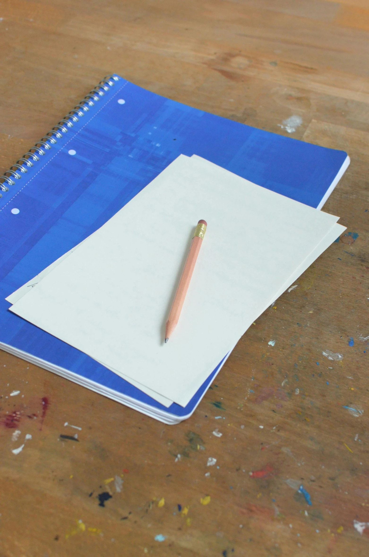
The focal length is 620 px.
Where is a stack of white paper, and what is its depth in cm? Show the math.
Pixel: (152, 263)
Endpoints: (57, 336), (311, 207)
Size in pixels = √((311 − 57)² + (336 − 207)²) = 285 px
Actual size ≈ 20.7 cm
Depth = focal length × actual size / size in pixels = 620 × 20.7 / 285 = 45.0 cm
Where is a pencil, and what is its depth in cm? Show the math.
Pixel: (185, 279)
Endpoints: (166, 341), (203, 221)
Size in pixels = √((203 − 166)² + (341 − 221)²) = 126 px
Actual size ≈ 8.9 cm
Depth = focal length × actual size / size in pixels = 620 × 8.9 / 126 = 43.8 cm
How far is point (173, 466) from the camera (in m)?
0.38
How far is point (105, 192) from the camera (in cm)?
50.8
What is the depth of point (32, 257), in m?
0.47
